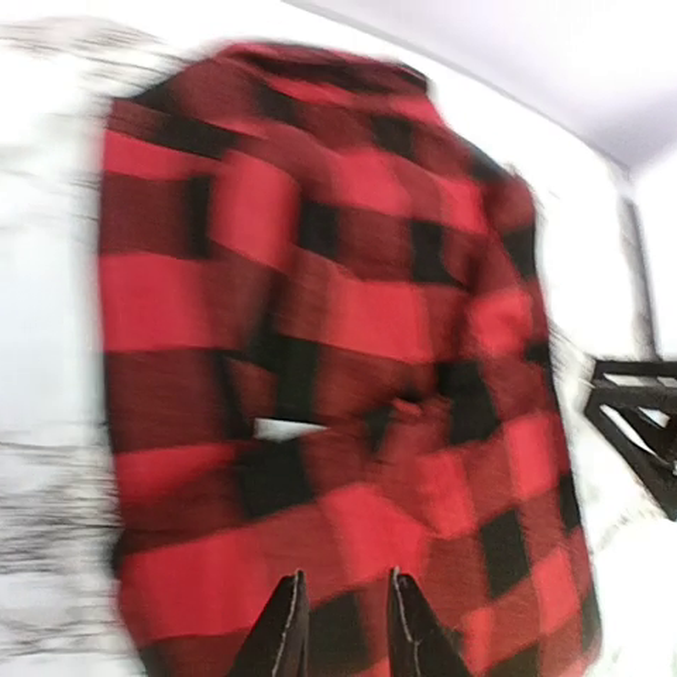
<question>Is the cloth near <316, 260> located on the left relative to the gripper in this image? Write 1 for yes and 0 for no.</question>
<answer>1</answer>
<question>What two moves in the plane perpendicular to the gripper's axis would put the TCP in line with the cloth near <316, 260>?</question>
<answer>0.5in to the left, 1.5in up</answer>
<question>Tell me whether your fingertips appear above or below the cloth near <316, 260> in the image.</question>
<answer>below</answer>
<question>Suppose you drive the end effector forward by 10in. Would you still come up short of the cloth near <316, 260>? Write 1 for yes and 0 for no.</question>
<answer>0</answer>
